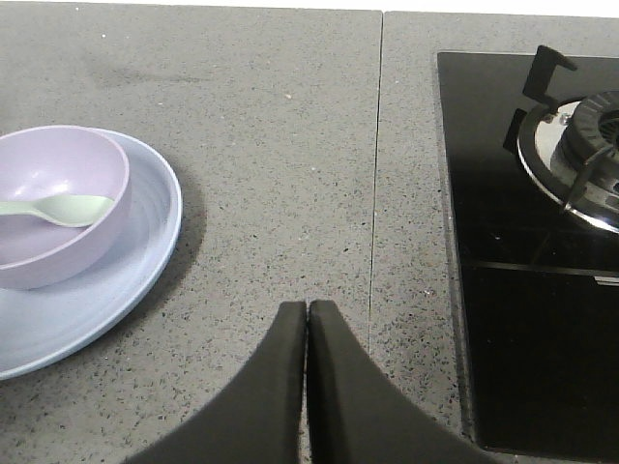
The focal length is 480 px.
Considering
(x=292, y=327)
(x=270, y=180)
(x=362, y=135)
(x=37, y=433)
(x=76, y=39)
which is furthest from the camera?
(x=76, y=39)

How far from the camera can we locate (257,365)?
8.5 centimetres

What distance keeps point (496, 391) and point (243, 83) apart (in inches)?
14.91

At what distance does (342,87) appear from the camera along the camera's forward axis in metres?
0.497

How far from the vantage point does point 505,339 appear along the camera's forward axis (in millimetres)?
297

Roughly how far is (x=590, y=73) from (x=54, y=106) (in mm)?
543

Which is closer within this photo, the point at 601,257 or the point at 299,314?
the point at 299,314

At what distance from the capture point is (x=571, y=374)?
28.1 centimetres

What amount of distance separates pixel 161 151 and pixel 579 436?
1.236 ft

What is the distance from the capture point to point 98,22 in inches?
24.26

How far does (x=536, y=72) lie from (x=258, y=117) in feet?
0.849

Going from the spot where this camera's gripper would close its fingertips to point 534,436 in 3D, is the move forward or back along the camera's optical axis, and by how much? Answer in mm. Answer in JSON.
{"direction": "forward", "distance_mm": 139}

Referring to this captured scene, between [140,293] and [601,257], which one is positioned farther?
[601,257]

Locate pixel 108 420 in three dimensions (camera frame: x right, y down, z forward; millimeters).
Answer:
(-115, 116, 277)

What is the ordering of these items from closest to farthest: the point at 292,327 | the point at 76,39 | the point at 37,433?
the point at 292,327 < the point at 37,433 < the point at 76,39

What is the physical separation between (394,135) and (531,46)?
0.228 metres

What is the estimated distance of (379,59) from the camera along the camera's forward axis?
0.531 metres

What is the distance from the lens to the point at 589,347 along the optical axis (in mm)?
292

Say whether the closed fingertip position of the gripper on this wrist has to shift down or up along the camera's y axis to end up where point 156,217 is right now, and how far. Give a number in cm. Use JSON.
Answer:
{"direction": "up", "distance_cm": 3.0}

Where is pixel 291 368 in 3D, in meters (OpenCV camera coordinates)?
(-0.003, 0.027, 0.084)

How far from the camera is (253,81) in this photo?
1.671ft

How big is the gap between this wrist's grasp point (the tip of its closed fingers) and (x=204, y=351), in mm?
201

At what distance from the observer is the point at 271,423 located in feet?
0.220

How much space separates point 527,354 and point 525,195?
139 mm

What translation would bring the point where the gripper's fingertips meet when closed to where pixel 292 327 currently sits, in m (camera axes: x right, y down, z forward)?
(-0.003, -0.007, -0.021)

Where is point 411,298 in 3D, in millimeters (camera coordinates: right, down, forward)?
(70, 55, 325)

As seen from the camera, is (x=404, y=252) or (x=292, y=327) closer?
(x=292, y=327)
